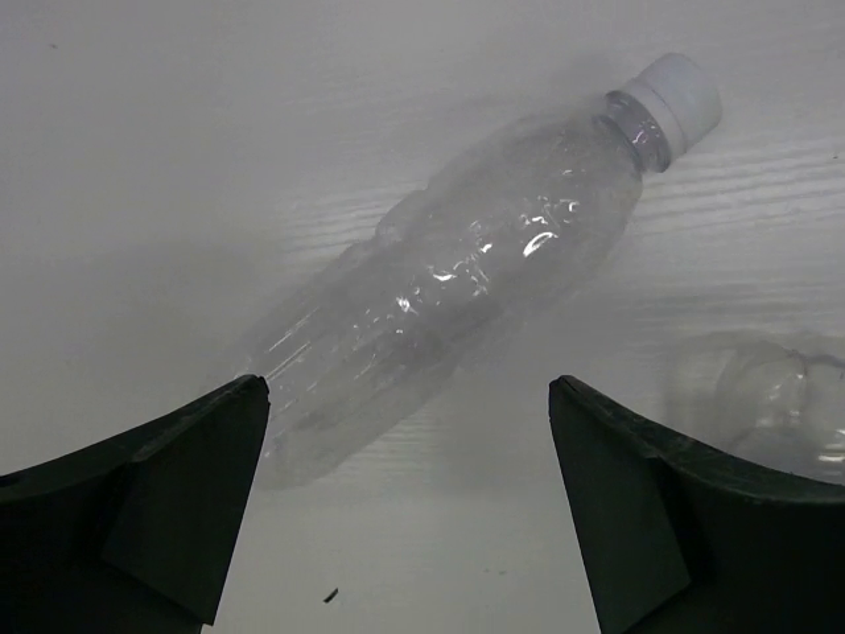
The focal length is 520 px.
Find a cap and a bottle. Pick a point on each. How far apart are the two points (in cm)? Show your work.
Cap: at (679, 95), depth ≈ 19.6 cm
Bottle: at (520, 217), depth ≈ 20.7 cm
Gap in the image plane ≈ 7.4 cm
Depth gap = 20.7 − 19.6 = 1.1 cm
Distance = √(gap in the image plane² + depth gap²) = √(7.4² + 1.1²) = 7.5 cm
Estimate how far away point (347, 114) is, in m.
0.214
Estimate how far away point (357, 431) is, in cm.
23.7
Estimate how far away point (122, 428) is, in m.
0.254
